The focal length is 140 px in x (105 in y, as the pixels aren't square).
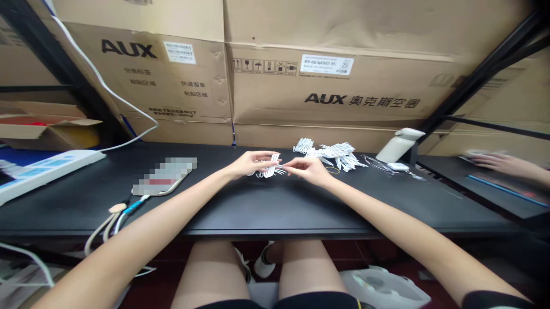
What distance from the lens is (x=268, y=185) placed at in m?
0.370

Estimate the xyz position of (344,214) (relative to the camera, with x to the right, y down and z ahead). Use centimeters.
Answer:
(15.1, 17.0, 29.2)

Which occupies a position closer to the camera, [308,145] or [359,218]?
[359,218]

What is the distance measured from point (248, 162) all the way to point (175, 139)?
0.440m

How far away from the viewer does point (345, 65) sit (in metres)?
0.375

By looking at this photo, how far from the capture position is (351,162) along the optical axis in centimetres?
44.6

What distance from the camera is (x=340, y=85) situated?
0.405 meters

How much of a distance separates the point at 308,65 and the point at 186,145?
22.36 inches

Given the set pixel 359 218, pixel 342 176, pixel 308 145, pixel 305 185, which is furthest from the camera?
pixel 308 145

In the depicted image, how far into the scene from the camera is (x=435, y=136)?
587mm

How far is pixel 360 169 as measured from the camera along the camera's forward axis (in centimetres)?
47.2

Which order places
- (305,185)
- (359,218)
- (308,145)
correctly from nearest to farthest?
(359,218), (305,185), (308,145)

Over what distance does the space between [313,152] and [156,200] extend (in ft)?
1.503

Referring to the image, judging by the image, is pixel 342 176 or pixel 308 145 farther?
pixel 308 145

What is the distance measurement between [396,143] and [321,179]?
0.431m

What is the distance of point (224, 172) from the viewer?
0.282 meters

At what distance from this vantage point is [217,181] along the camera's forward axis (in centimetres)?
27.1

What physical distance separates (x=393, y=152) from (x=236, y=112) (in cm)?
61.9

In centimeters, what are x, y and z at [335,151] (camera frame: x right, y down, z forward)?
(20.3, -1.4, 45.2)

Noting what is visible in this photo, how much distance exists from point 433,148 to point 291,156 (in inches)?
26.66

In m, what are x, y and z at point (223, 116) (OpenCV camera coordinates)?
(-0.180, -0.176, 0.472)

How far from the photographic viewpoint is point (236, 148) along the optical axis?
56.6 cm
